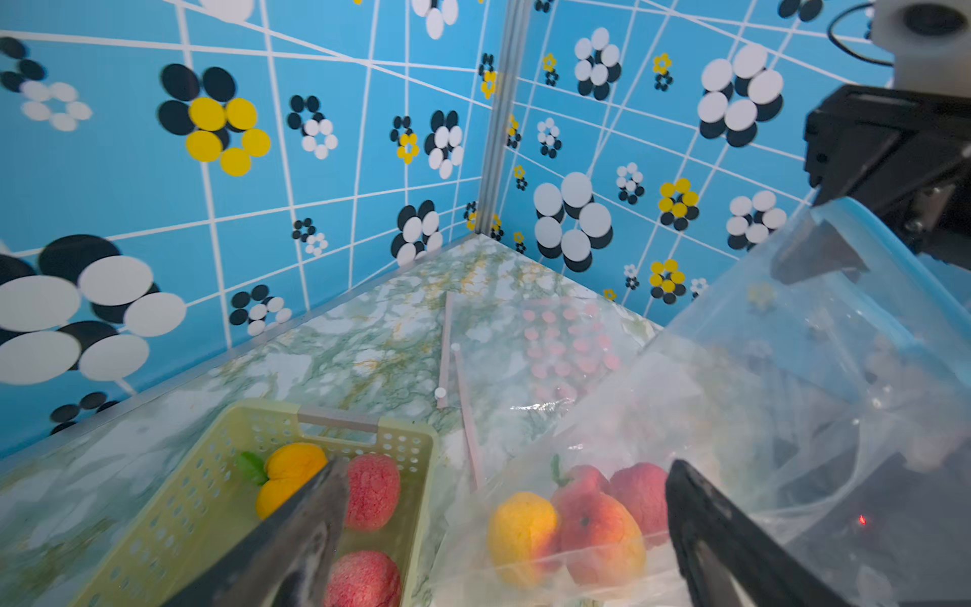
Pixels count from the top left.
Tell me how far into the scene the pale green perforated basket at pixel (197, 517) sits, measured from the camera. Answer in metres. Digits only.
0.310
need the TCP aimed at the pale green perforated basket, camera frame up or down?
down
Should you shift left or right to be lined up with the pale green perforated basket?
left
